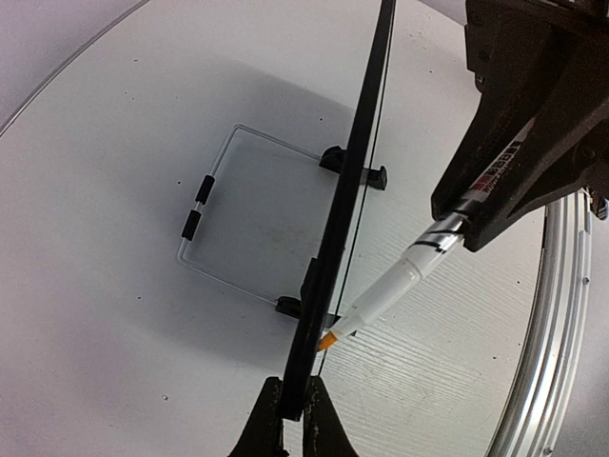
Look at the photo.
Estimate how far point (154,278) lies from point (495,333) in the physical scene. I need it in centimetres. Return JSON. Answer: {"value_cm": 36.3}
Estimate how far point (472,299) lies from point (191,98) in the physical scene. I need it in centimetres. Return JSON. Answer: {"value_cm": 39.4}
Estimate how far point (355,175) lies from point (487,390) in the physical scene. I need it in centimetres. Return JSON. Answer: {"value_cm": 33.8}
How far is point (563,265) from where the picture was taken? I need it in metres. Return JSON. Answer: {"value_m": 0.343}
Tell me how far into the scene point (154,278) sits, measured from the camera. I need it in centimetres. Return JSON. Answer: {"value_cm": 27.5}
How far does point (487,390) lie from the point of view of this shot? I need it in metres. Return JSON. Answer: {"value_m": 0.280}
